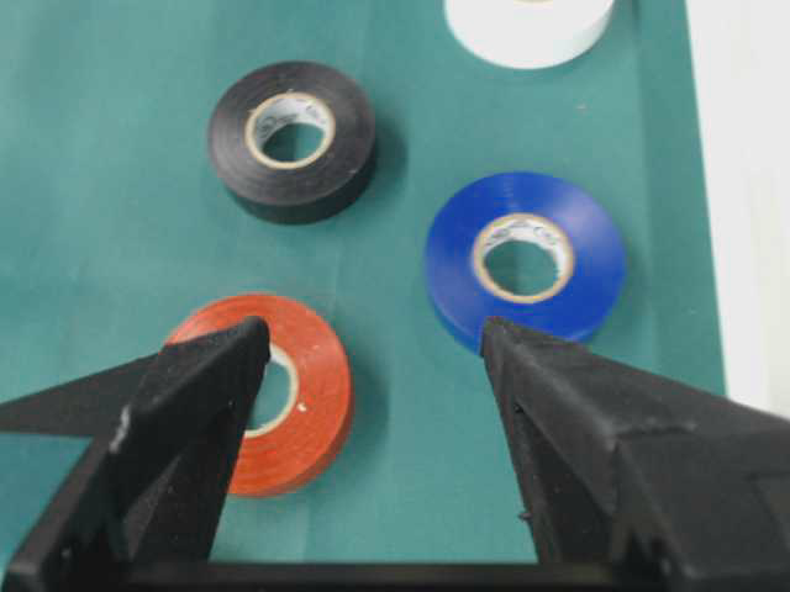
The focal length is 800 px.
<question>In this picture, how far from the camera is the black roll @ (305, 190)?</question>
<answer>about 12.6in</answer>
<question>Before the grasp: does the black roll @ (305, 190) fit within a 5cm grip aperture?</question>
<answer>nope</answer>
